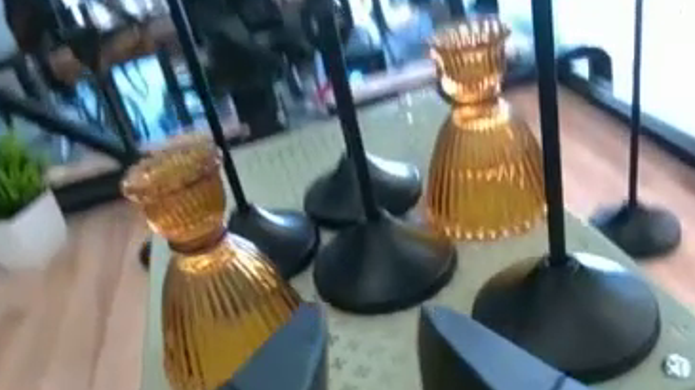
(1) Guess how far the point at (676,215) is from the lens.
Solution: Estimated at 50.9 cm.
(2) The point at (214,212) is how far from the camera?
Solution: The camera is 23.3 cm from the point at (214,212).
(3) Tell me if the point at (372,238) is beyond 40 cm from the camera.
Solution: nope
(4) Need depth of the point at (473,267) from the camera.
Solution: Estimated at 28.6 cm.
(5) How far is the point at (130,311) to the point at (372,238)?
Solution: Looks like 35.9 cm.
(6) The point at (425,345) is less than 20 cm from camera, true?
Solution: yep
